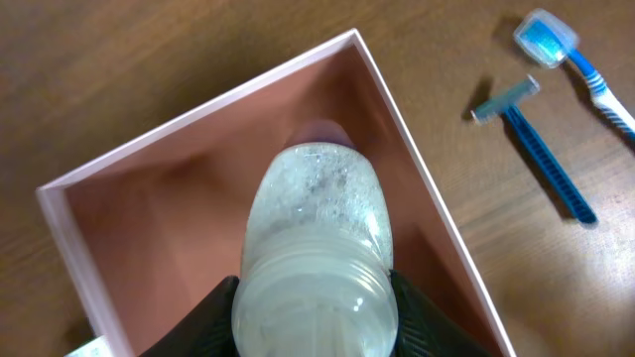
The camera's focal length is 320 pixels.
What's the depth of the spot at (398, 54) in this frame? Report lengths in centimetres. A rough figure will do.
I'd estimate 25 centimetres.
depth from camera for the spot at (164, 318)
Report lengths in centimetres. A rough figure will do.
26 centimetres or so.
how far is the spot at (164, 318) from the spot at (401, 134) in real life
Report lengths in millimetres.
They're about 238 millimetres apart.
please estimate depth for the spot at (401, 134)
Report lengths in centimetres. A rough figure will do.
Maybe 25 centimetres.
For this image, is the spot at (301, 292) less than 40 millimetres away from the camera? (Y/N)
N
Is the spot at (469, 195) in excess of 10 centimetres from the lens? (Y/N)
Y
